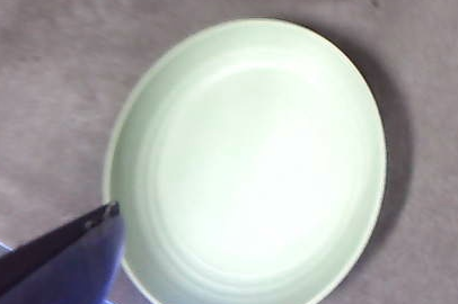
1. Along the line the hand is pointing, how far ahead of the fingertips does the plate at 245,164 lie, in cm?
That'd be 19.6 cm.
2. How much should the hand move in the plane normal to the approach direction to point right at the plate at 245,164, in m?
Shift 0.039 m left and 0.083 m down.
